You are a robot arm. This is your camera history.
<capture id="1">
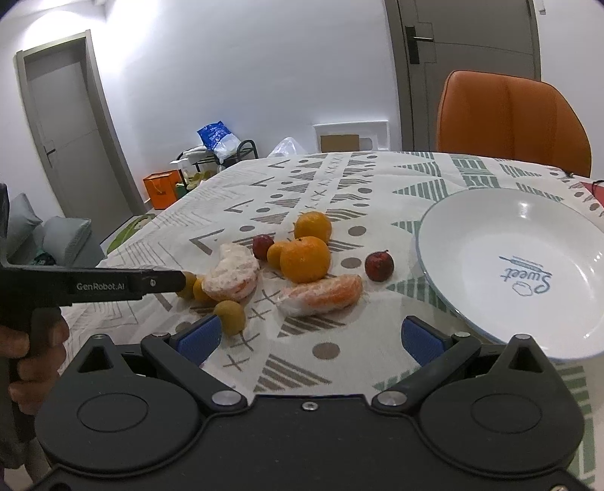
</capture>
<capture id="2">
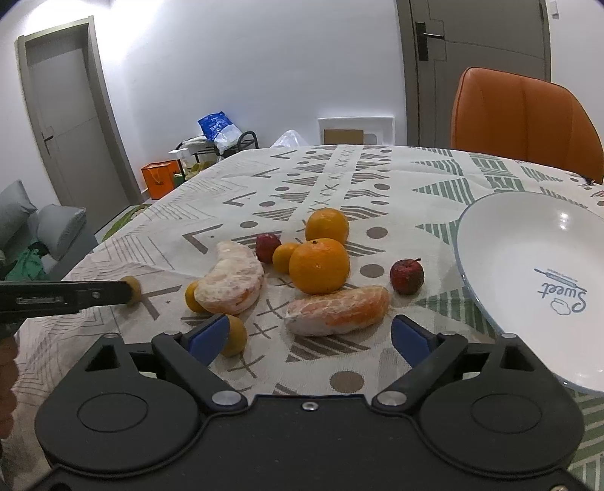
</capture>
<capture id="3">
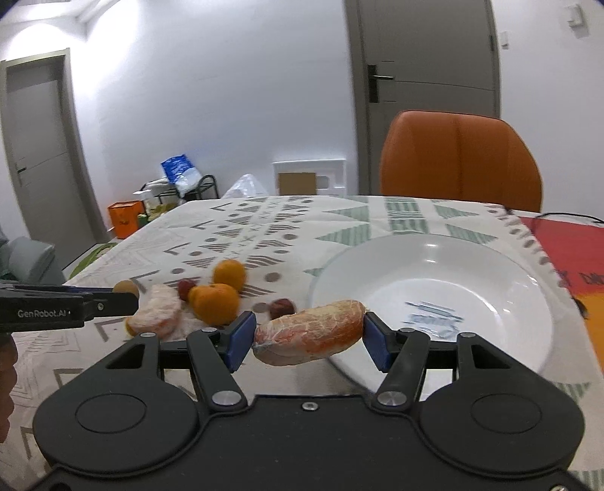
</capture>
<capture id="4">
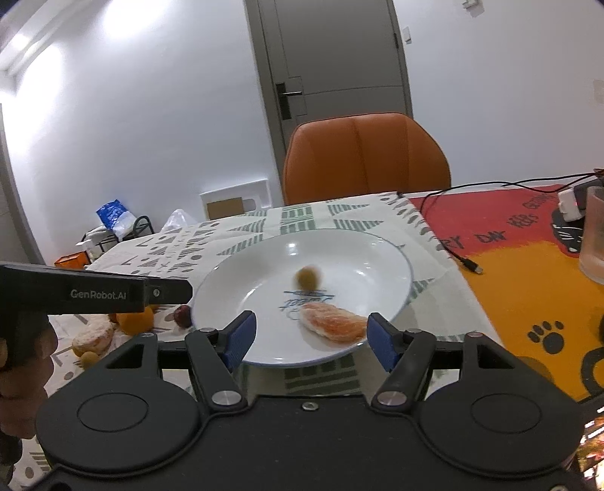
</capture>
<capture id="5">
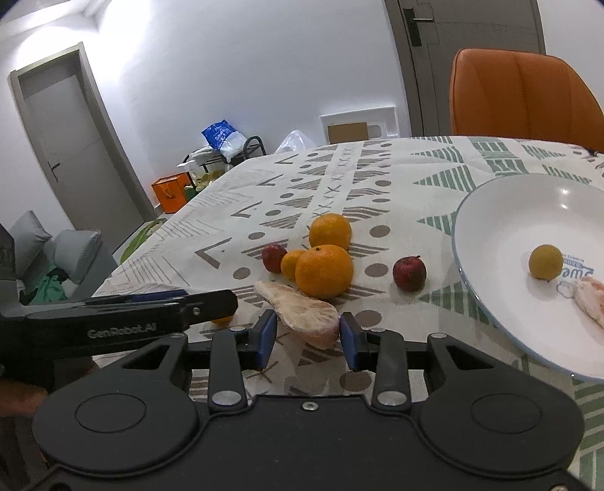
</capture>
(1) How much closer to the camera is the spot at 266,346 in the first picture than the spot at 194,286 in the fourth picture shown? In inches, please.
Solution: 5.6
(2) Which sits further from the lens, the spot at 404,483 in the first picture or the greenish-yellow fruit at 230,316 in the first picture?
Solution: greenish-yellow fruit at 230,316 in the first picture
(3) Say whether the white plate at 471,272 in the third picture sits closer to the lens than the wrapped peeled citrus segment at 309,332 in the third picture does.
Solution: no
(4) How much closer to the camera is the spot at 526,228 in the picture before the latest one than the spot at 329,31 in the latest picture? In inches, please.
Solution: 35.4
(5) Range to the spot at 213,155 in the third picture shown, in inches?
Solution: 72.5
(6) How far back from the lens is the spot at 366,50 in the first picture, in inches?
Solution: 50.5
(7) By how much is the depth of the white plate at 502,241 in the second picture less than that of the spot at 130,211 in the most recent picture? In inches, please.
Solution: 87.2
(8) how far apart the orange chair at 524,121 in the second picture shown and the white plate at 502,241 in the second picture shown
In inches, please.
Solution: 23.2
